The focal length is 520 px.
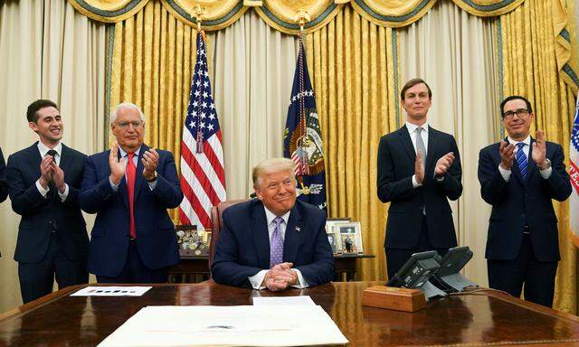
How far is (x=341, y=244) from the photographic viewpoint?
4.41 metres

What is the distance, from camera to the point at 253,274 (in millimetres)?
2131

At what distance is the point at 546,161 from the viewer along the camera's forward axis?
328 centimetres

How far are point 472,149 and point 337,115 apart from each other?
4.51ft

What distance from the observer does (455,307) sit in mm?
1640

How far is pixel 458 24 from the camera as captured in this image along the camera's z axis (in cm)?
521

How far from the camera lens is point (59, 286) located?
3305 millimetres

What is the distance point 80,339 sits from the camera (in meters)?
1.25

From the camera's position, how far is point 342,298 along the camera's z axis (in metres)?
1.82

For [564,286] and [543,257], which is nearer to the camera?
[543,257]

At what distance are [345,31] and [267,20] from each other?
801 mm

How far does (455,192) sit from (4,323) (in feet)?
8.59

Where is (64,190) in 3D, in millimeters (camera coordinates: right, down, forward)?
(-1398, 104, 3211)

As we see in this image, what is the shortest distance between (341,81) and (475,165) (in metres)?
1.57

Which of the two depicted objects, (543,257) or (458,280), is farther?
(543,257)

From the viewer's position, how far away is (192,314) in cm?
147

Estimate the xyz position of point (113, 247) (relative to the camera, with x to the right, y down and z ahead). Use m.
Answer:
(-1.01, 0.42, 2.95)

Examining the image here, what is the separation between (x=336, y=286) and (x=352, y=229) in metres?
2.42

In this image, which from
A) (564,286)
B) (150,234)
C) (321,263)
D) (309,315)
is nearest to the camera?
(309,315)

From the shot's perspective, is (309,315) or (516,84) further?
(516,84)

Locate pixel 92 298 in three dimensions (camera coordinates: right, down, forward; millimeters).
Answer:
(-692, 441, 1816)

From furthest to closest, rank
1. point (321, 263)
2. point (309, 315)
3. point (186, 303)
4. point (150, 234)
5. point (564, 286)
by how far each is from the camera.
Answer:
point (564, 286) > point (150, 234) > point (321, 263) > point (186, 303) > point (309, 315)

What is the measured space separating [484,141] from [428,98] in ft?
6.26
